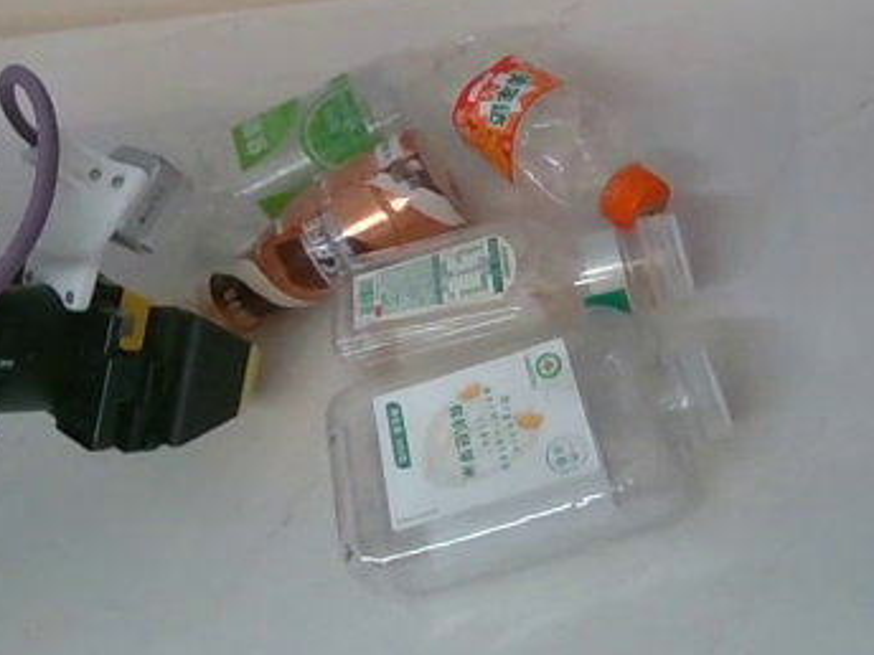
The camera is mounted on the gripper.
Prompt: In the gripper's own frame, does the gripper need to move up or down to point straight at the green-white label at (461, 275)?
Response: Down.

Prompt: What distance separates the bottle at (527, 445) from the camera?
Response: ~39.6 centimeters.

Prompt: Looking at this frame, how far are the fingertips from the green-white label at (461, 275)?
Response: ~35.2 centimeters.

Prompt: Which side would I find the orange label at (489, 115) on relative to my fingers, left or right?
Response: Right.

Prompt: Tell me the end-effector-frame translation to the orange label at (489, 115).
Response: 2.7 centimeters to the right, 11.8 centimeters down, 39.6 centimeters forward.

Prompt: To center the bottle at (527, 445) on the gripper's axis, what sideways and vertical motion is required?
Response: 3.7 centimeters to the right, 19.6 centimeters down.

